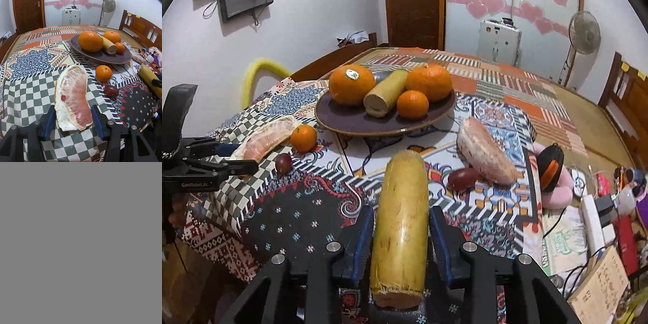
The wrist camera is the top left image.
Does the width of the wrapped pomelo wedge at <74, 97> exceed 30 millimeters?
Yep

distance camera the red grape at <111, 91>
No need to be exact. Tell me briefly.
131 millimeters or so.

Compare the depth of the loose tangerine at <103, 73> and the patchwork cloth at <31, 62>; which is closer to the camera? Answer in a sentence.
The loose tangerine is nearer.

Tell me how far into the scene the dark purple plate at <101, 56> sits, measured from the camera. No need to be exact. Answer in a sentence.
The depth is 199 millimeters.

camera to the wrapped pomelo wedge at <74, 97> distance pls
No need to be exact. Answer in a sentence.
The depth is 115 millimeters.

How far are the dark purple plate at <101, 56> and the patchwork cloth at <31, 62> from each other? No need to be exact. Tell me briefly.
approx 187 millimeters

